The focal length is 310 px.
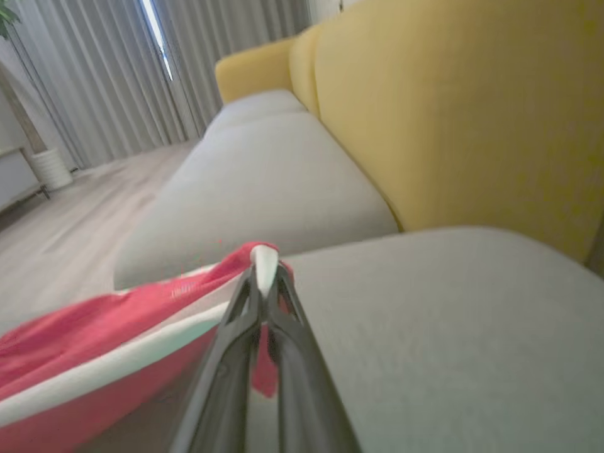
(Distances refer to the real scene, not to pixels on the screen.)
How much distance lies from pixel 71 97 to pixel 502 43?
159.74 inches

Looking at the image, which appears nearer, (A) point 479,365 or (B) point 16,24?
(A) point 479,365

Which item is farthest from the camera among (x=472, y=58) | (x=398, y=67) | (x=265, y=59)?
(x=265, y=59)

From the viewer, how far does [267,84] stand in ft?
8.34

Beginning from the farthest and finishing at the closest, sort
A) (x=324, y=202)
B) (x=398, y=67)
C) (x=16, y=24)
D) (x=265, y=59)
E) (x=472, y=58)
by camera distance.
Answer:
(x=16, y=24), (x=265, y=59), (x=324, y=202), (x=398, y=67), (x=472, y=58)

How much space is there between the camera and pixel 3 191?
2.08 metres

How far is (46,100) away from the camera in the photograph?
10.232 feet

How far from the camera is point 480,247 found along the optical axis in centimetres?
38.1

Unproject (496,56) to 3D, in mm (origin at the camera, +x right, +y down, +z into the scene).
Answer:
(233, -204, 412)

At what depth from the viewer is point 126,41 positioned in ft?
9.92

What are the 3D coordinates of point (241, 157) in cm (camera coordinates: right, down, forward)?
(-17.7, -19.9, 90.1)

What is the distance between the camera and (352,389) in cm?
22.6

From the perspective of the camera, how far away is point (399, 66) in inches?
20.01

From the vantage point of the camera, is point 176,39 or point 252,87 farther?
point 176,39

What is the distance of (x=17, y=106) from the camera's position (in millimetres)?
2510

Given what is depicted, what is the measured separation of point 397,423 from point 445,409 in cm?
3.4

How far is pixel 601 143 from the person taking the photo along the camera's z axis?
18.77 inches

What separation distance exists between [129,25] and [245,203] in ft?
11.27

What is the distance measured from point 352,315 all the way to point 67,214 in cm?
249.3

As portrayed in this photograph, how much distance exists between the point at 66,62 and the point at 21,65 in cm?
49.0

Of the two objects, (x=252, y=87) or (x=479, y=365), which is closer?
(x=479, y=365)

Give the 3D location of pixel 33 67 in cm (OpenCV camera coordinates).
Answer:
(-279.8, -169.2, 296.6)

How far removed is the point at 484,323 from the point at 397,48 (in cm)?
42.3
